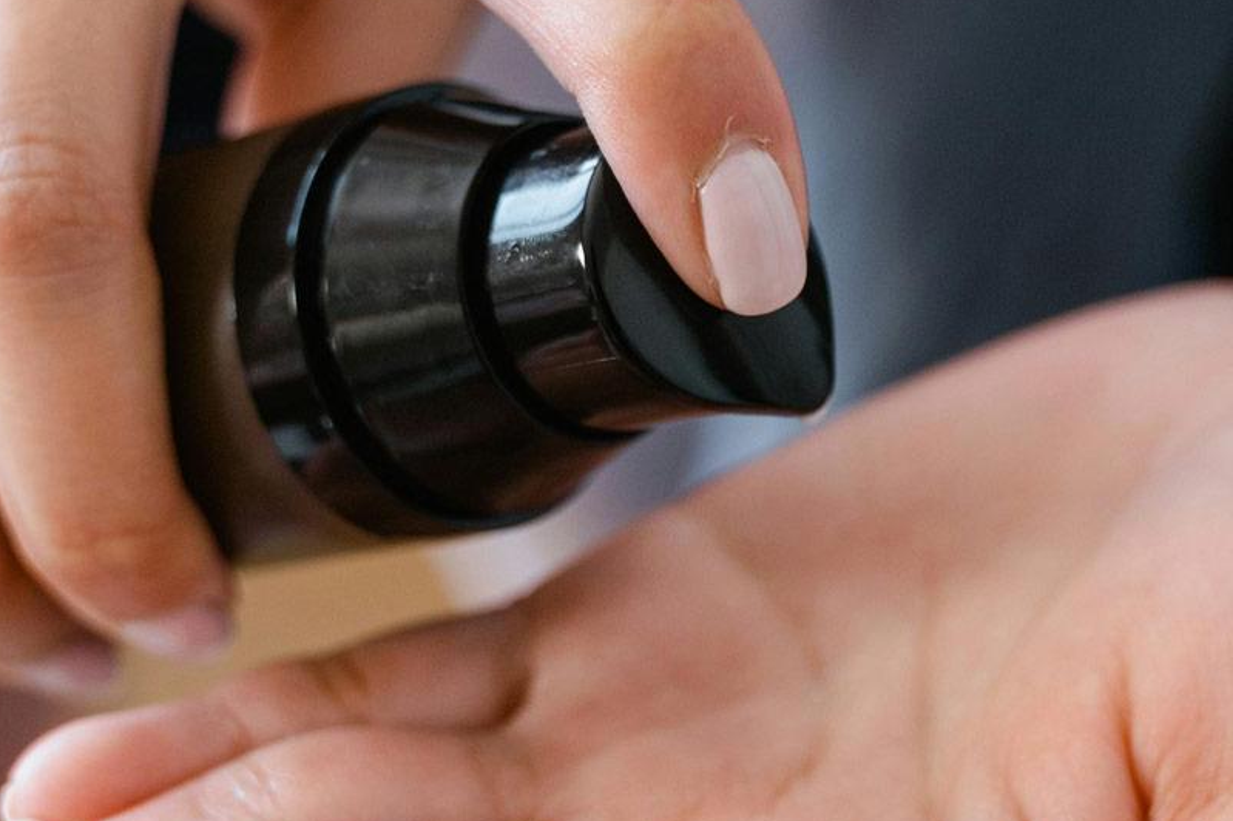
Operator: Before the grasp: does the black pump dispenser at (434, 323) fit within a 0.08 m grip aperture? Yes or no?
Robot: yes
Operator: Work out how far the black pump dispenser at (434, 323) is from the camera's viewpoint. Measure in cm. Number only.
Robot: 25.9
